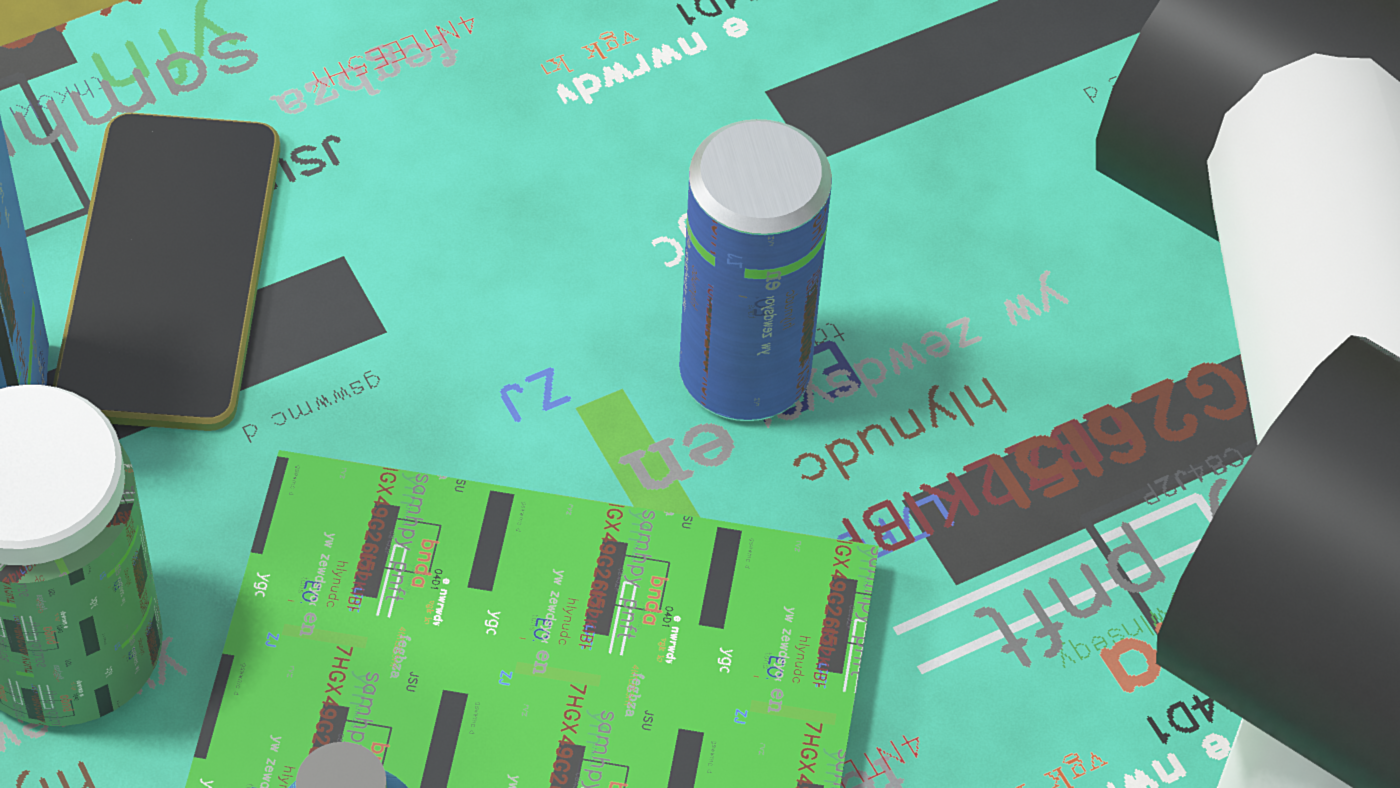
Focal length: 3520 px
The span of the phone from edge to edge is 0.07 m.
The real-world width of the can is close to 0.05 m.
The depth at the can is 1.31 m.
